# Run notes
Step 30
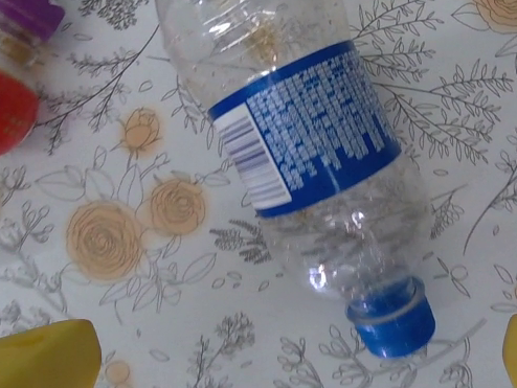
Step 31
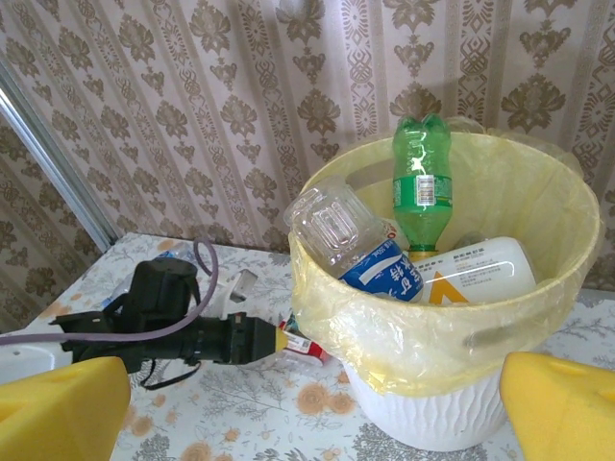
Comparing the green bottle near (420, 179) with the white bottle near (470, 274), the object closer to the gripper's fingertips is the white bottle.
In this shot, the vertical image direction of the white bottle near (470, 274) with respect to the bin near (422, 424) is up.
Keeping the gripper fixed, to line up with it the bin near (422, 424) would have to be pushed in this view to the left.
